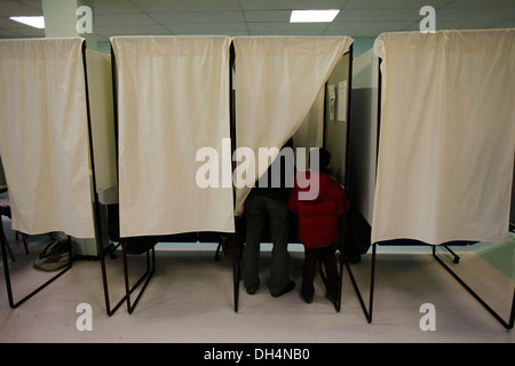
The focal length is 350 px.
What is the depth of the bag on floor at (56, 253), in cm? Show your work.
Opposite edges: (34, 268), (71, 241)
Real size: about 40.3 cm
Size in pixels = sqrt((71 - 34)^2 + (268 - 241)^2) = 46 px
Distance = focal length * real size / size in pixels = 350 * 40.3 / 46 = 306.6 cm
